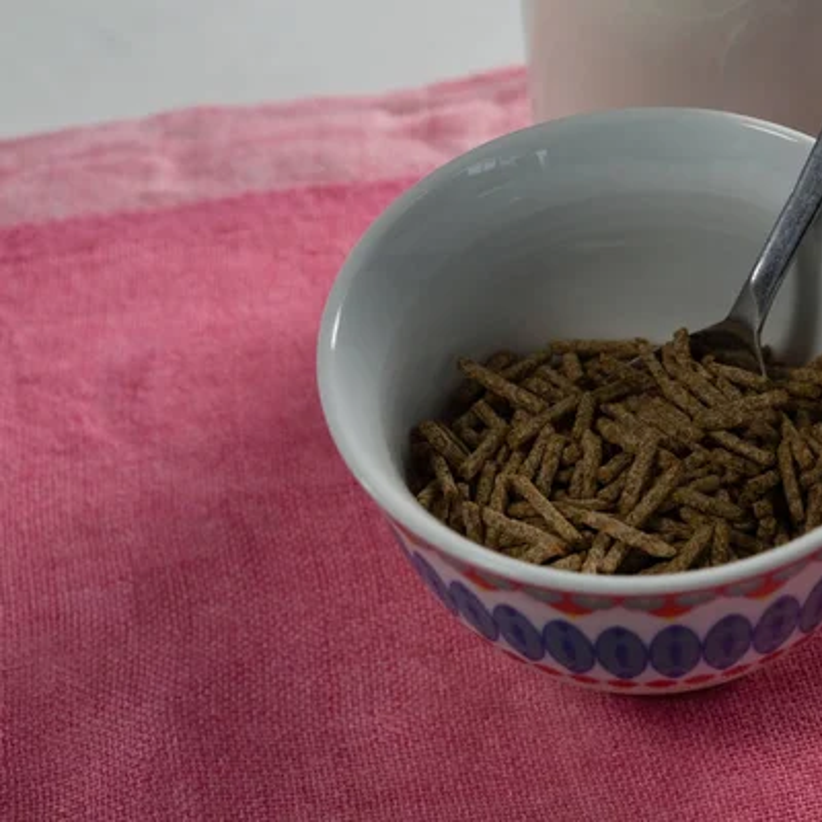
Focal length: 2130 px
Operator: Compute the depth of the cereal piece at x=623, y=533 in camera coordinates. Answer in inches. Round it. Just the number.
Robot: 15
